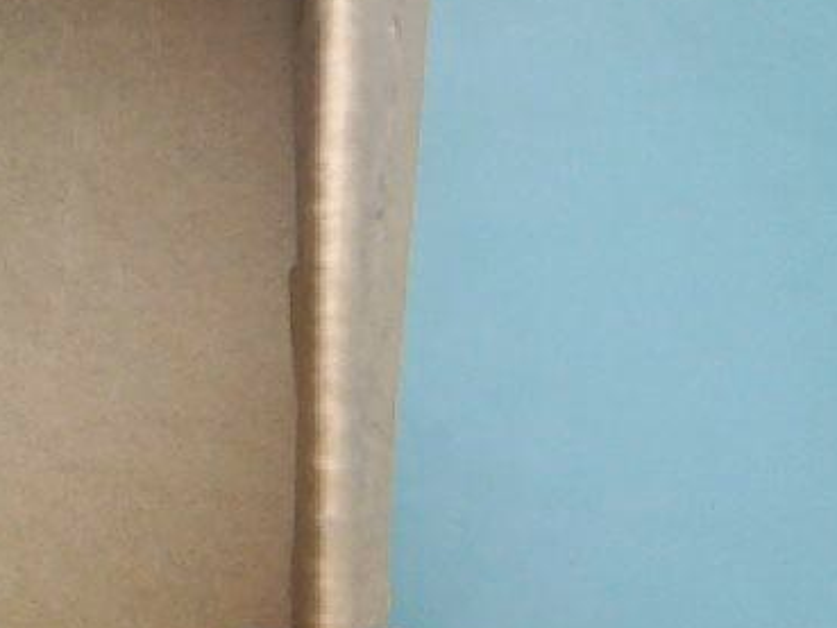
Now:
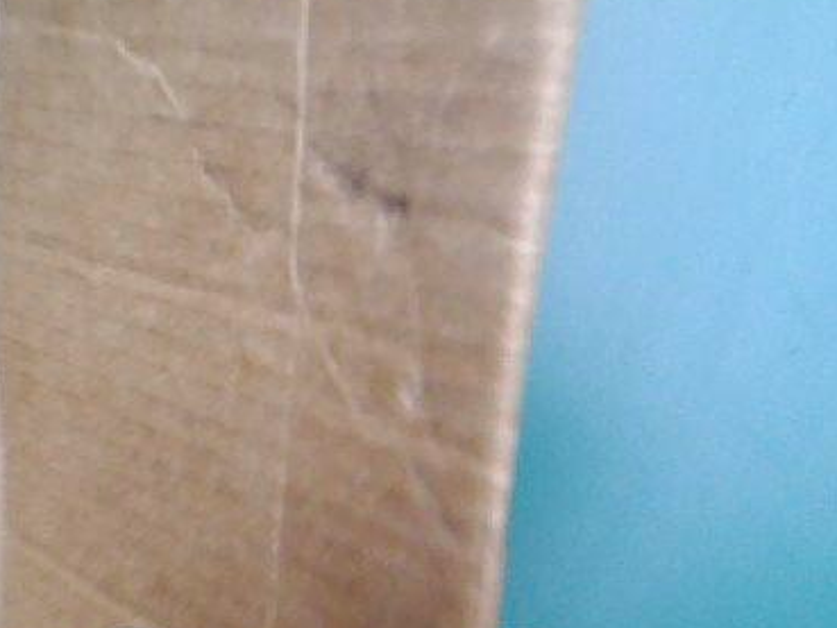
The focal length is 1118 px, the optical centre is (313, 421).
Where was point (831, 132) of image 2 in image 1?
out of view
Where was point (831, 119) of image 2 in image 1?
out of view
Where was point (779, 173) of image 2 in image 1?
out of view
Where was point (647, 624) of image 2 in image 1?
out of view
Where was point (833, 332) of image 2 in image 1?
out of view
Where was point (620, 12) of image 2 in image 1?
[824, 620]
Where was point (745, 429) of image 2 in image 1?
out of view
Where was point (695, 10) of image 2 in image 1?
out of view
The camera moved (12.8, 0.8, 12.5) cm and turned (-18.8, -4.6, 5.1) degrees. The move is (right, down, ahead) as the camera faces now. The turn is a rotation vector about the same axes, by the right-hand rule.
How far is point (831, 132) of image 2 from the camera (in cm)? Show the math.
Same point in image 1: out of view, so can't triangulate
Estimated depth ~ 20.6 cm
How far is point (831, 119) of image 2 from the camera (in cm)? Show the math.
Same point in image 1: out of view, so can't triangulate
Estimated depth ~ 20.5 cm
